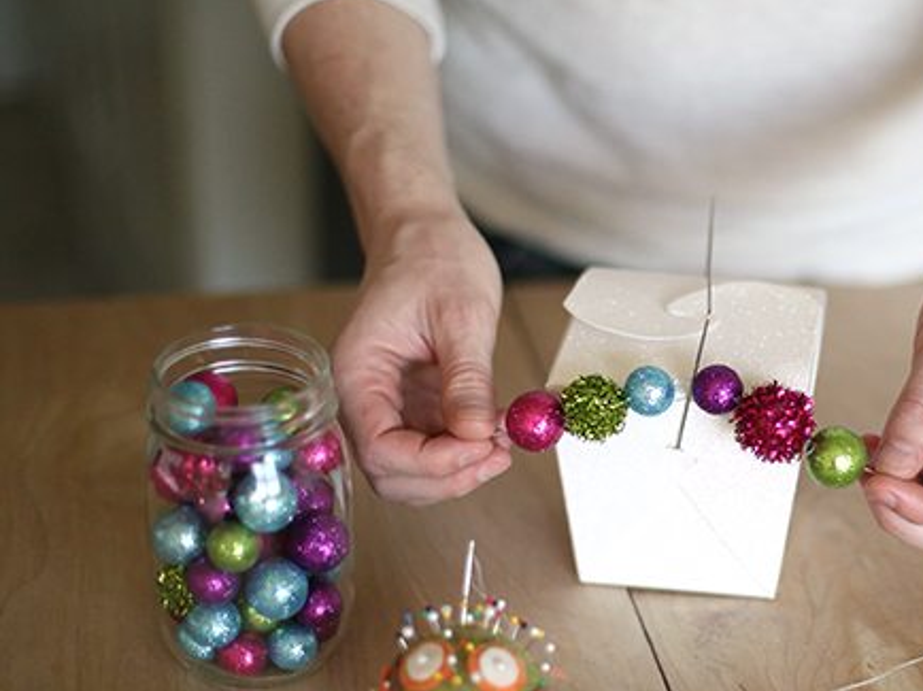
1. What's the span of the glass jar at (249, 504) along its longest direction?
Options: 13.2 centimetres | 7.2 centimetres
13.2 centimetres
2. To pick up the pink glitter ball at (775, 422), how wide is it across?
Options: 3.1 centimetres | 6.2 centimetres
3.1 centimetres
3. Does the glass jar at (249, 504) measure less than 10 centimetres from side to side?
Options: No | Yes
Yes
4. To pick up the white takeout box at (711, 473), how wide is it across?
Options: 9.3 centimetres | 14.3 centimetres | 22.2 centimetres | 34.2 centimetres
9.3 centimetres
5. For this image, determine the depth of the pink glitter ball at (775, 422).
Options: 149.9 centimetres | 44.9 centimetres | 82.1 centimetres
82.1 centimetres
